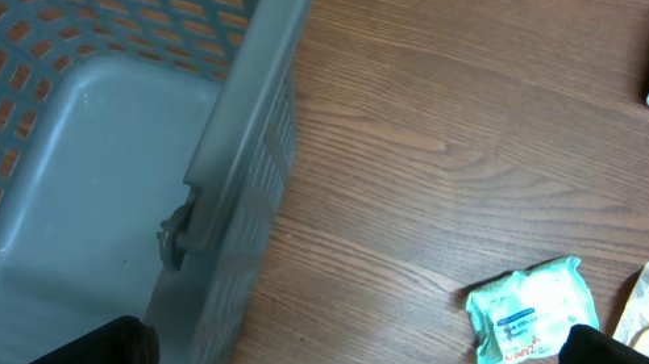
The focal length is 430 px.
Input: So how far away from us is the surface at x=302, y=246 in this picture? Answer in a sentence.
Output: In camera coordinates, the surface at x=302, y=246 has a depth of 0.401 m.
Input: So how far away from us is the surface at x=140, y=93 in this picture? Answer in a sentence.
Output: In camera coordinates, the surface at x=140, y=93 has a depth of 0.419 m.
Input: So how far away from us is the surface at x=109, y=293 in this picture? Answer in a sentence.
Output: In camera coordinates, the surface at x=109, y=293 has a depth of 0.381 m.
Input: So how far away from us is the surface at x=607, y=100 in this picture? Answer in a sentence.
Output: In camera coordinates, the surface at x=607, y=100 has a depth of 0.407 m.
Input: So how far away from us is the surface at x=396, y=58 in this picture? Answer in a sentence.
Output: In camera coordinates, the surface at x=396, y=58 has a depth of 0.432 m.
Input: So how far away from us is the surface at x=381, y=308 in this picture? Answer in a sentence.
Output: In camera coordinates, the surface at x=381, y=308 has a depth of 0.385 m.
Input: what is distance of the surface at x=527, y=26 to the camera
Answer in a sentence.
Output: The surface at x=527, y=26 has a depth from the camera of 0.429 m.
